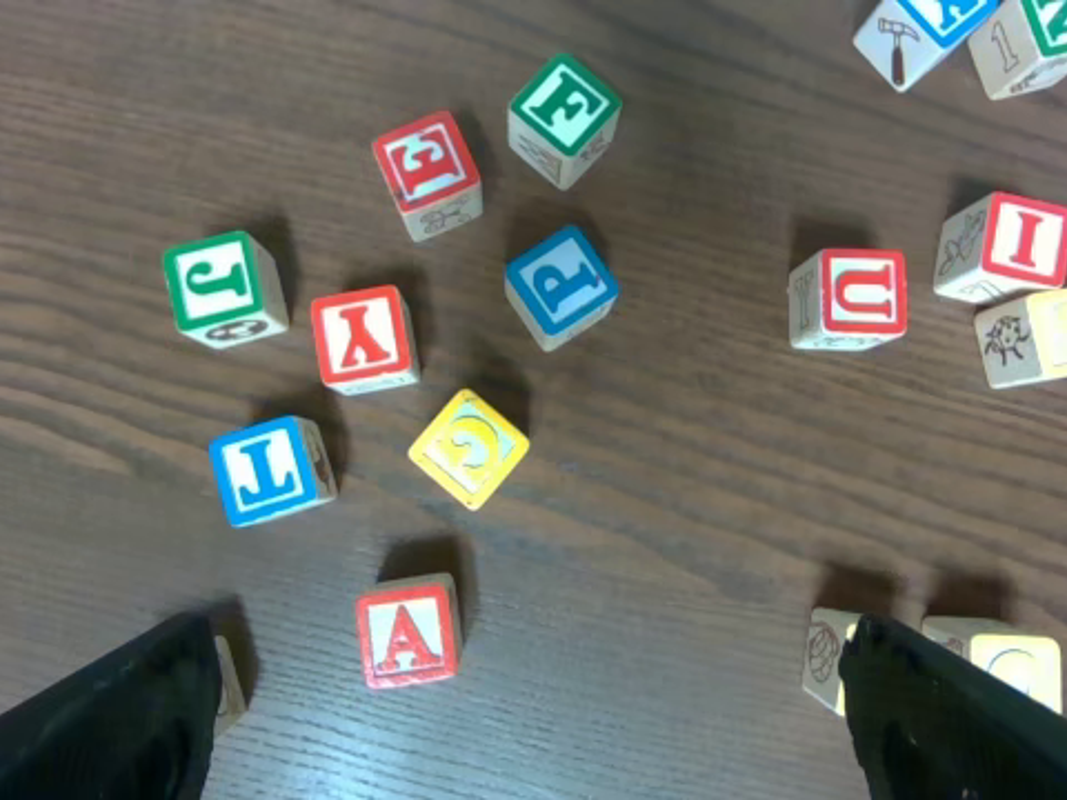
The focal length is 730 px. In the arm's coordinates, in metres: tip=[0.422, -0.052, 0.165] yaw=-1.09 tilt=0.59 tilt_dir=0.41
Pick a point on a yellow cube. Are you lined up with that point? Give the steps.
Yellow cube: pixel (1045, 334)
Going straight down, the gripper lands at: (501, 556)
Gap right in the picture ~ 0.188 m
Gap up in the picture ~ 0.079 m
Picture right, in the arm's axes = (cos(yaw), sin(yaw)) = (cos(-1.09), sin(-1.09)) = (0.462, -0.887)
Picture up, in the arm's axes = (-sin(yaw), cos(yaw)) = (0.887, 0.462)
Move = gap right * picture right + gap up * picture up = 0.188 * (0.462, -0.887) + 0.079 * (0.887, 0.462) = (0.157, -0.130) m
New position = tip + move = (0.422, -0.052) + (0.157, -0.130) = (0.579, -0.182) m
Distance to move = sqrt(0.157**2 + (-0.130)**2) = 0.204 m
Lined up (within 0.02 m)? 0.204 >= 0.02, so no
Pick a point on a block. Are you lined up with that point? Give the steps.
Block: pixel (561, 125)
Going straight down, the gripper lands at: (501, 556)
Gap right in the picture ~ 0.019 m
Gap up in the picture ~ 0.151 m
Picture right, in the arm's axes = (cos(yaw), sin(yaw)) = (cos(-1.09), sin(-1.09)) = (0.462, -0.887)
Picture up, in the arm's axes = (-sin(yaw), cos(yaw)) = (0.887, 0.462)
Move = gap right * picture right + gap up * picture up = 0.019 * (0.462, -0.887) + 0.151 * (0.887, 0.462) = (0.143, 0.053) m
New position = tip + move = (0.422, -0.052) + (0.143, 0.053) = (0.565, 0.001) m
Distance to move = sqrt(0.143**2 + 0.053**2) = 0.153 m
Lined up (within 0.02 m)? 0.153 >= 0.02, so no
